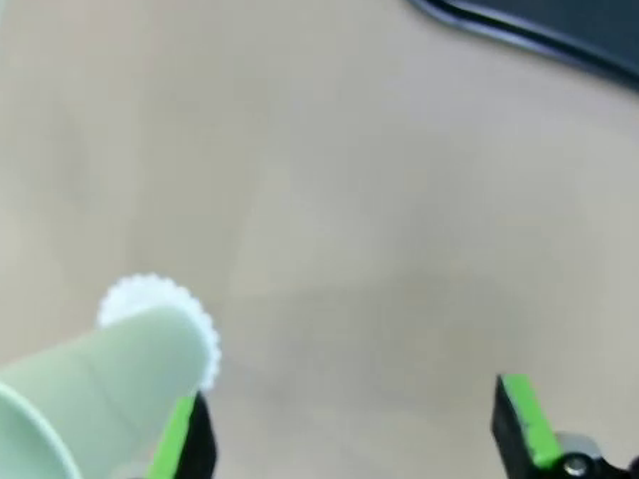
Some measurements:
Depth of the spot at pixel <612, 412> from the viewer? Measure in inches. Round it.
11
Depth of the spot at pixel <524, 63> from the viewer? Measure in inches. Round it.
10
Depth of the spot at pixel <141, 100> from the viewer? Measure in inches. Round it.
13
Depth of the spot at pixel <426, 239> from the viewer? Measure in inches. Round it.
12
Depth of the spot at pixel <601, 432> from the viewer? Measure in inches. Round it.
11
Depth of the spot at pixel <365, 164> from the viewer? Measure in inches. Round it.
12
